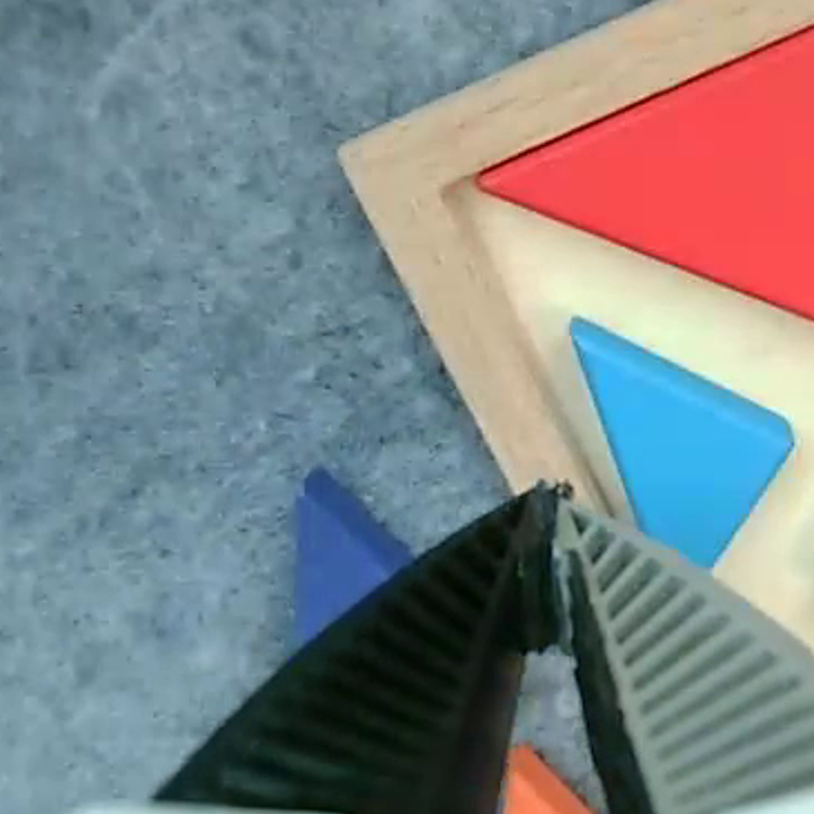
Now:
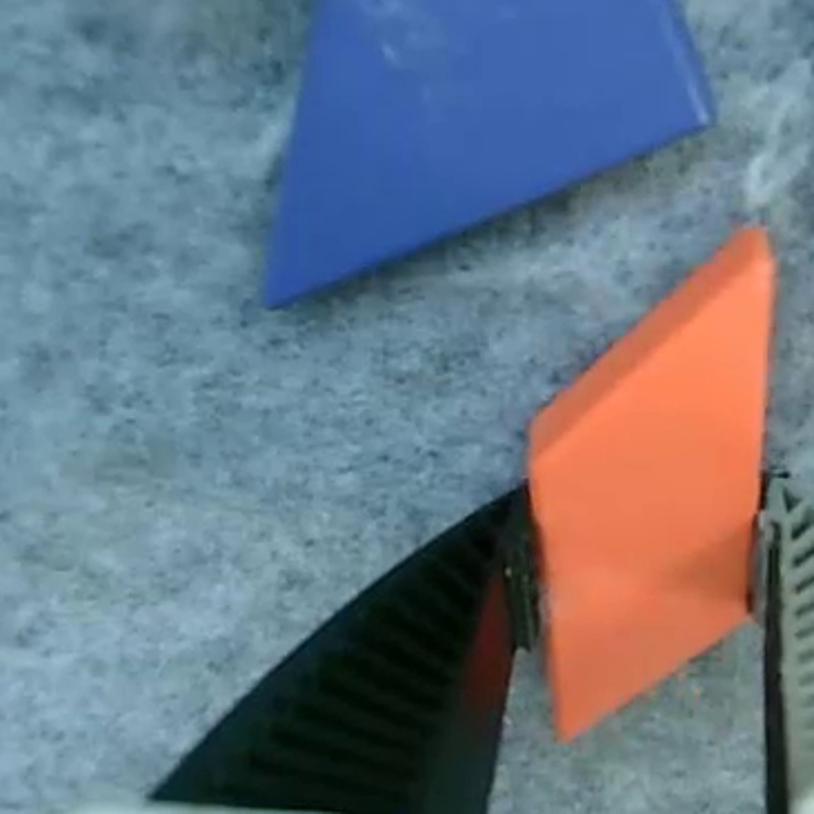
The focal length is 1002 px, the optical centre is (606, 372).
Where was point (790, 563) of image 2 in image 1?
on the gripper
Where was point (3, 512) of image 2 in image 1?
out of view
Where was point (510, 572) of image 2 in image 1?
on the gripper
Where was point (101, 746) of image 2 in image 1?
out of view
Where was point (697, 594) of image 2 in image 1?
out of view
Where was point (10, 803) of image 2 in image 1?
out of view
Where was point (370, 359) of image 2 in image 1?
out of view
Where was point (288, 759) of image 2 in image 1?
on the gripper
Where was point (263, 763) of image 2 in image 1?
on the gripper
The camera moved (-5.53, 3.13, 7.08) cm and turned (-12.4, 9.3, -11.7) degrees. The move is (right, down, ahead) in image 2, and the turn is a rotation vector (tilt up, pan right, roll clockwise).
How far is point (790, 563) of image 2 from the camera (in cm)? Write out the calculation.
In image 1: it moves with the camera, so can't triangulate
Depth ≈ 10.6 cm
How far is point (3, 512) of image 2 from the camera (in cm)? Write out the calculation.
In image 1: out of view, so can't triangulate
Depth ≈ 12.1 cm
